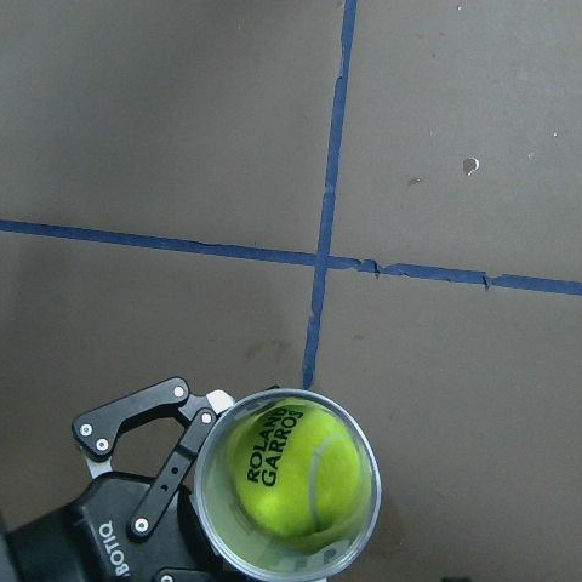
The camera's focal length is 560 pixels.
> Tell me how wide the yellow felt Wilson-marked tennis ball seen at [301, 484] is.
around 59 millimetres
